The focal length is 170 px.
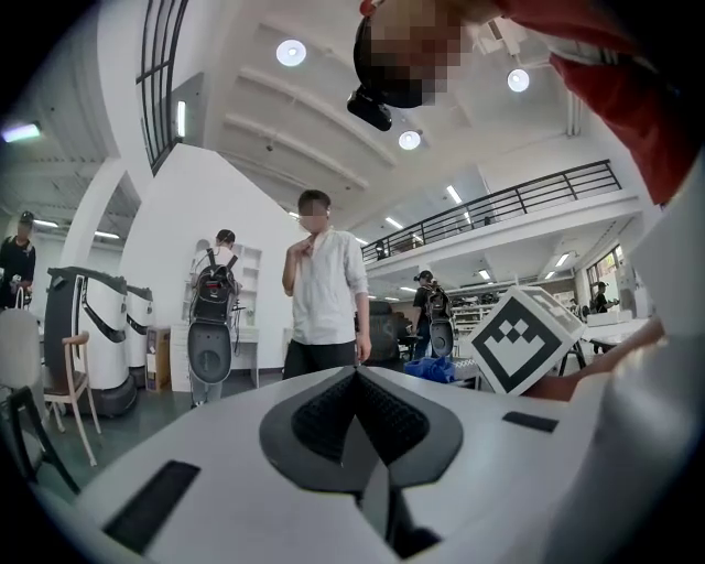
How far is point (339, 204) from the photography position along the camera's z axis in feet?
22.757

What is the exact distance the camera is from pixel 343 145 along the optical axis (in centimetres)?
441.8

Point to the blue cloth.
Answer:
[431,369]

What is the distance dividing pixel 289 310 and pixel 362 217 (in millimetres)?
5230

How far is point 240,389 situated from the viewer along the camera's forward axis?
1593 millimetres

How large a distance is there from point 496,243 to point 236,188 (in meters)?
5.067

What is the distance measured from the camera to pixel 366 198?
6368mm

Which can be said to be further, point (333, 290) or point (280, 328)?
point (280, 328)

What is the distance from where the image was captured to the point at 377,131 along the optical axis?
3917 millimetres

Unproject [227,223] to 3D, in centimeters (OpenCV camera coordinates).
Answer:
(-191.0, -90.7, 211.1)

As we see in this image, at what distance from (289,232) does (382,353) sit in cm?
249.5

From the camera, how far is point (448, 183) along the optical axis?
4.416 metres

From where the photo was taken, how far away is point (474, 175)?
3864mm

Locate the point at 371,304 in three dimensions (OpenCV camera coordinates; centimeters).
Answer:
(23.6, 27.7, 204.5)

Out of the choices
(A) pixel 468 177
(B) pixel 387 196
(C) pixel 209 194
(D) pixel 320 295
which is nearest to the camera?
(D) pixel 320 295

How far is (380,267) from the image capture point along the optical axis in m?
5.324

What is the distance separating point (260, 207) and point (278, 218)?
36.4 centimetres

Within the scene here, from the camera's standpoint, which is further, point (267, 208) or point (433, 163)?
point (433, 163)
